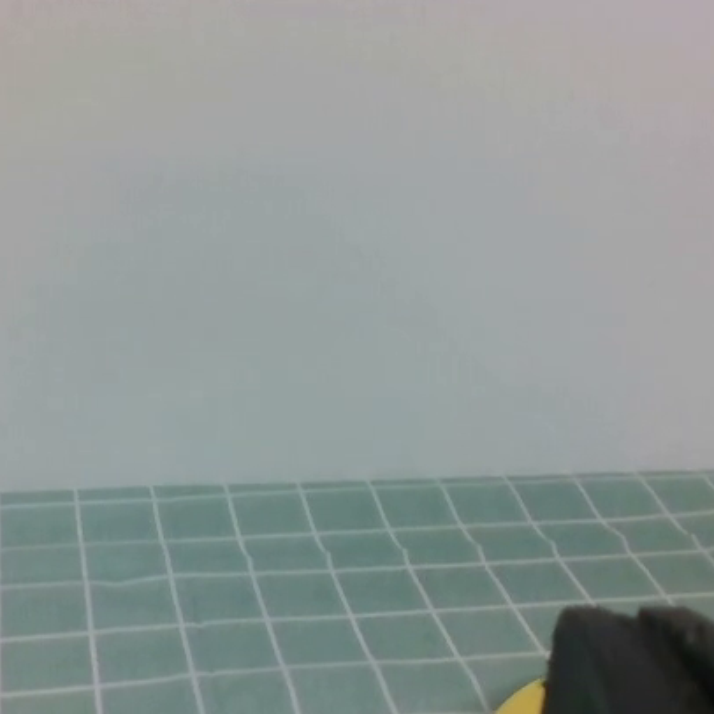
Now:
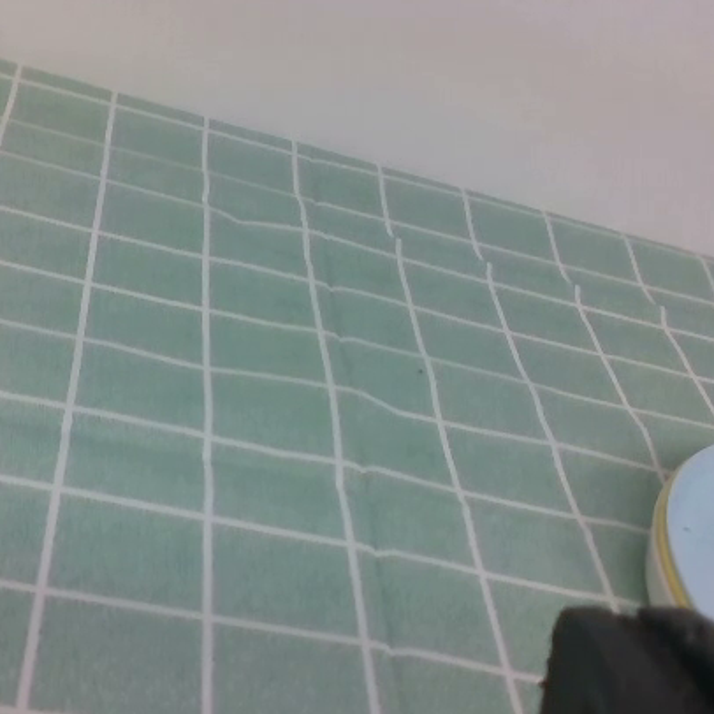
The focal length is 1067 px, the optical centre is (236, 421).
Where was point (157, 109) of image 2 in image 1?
[34, 498]
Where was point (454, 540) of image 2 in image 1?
out of view
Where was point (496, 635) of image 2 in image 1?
out of view
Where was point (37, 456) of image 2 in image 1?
out of view
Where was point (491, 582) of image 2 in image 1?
out of view
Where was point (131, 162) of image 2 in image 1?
[18, 560]
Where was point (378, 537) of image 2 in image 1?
out of view
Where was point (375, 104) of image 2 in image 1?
[207, 444]
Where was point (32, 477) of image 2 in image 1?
out of view
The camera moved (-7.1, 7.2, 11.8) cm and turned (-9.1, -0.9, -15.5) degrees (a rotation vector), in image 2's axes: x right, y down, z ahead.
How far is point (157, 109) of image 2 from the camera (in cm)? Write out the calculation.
In image 1: (34, 498)
Lens distortion: small
With the camera's turn undone = (34, 498) rotated by (9.1, 0.9, 15.5) degrees = (60, 275)
Shift in y = 275 - 109 = 166 px
Pixels from centre = 275 - 421 = -146 px
Depth = (focal length × move down - pixels from centre × move ahead) / shift = (1067 × 7.2 - (-146) × 11.8) / 166 = (7682.4 - (-1722.8)) / 166 = 9405.2 / 166 = 56.7 cm
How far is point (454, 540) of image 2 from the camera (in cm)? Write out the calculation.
In image 1: out of view, so can't triangulate
Estimated depth ≈ 37.1 cm
